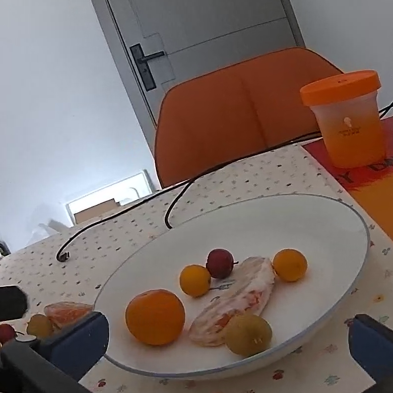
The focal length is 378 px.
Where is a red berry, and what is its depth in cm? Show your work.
Pixel: (219, 262)
Edges: (215, 279), (223, 249)
Size in pixels = sqrt((223 - 215)**2 + (279 - 249)**2) = 31 px
True size ~ 2.5 cm
Depth = focal length * true size / size in pixels = 378 * 2.5 / 31 = 30.5 cm
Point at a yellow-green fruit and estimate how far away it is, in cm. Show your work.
Pixel: (249, 334)
Edges: (237, 355), (259, 315)
Size in pixels = sqrt((259 - 237)**2 + (355 - 315)**2) = 46 px
True size ~ 2.7 cm
Depth = focal length * true size / size in pixels = 378 * 2.7 / 46 = 22.2 cm
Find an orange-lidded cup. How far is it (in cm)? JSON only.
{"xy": [347, 120], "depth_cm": 41.5}
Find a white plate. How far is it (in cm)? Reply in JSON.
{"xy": [342, 216], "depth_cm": 27.2}
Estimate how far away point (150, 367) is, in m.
0.217
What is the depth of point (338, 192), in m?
0.381
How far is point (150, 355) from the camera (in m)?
0.235
